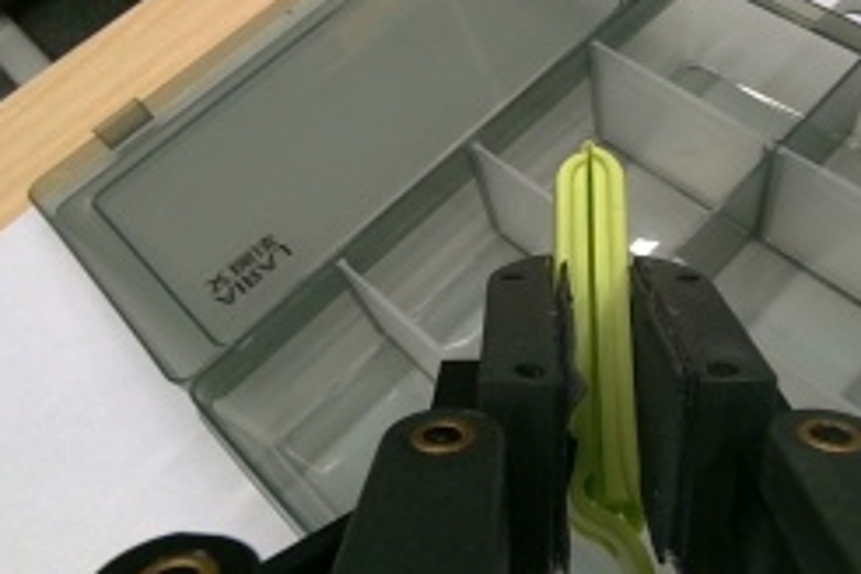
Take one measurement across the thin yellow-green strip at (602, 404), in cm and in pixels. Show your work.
Actual span ≈ 5.3 cm
Edges: (582, 145), (614, 550)
Span in pixels = √((614 − 582)² + (550 − 145)²) = 406 px
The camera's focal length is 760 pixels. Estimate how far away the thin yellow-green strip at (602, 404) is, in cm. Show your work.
Distance from the camera = focal length × actual span / span in pixels = 760 × 5.3 / 406 = 9.9 cm
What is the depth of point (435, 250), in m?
0.232
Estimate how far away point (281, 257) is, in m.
0.226
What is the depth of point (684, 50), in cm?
25.6
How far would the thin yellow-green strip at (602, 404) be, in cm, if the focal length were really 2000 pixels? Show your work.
Distance from the camera = focal length × actual span / span in pixels = 2000 × 5.3 / 406 = 26.1 cm
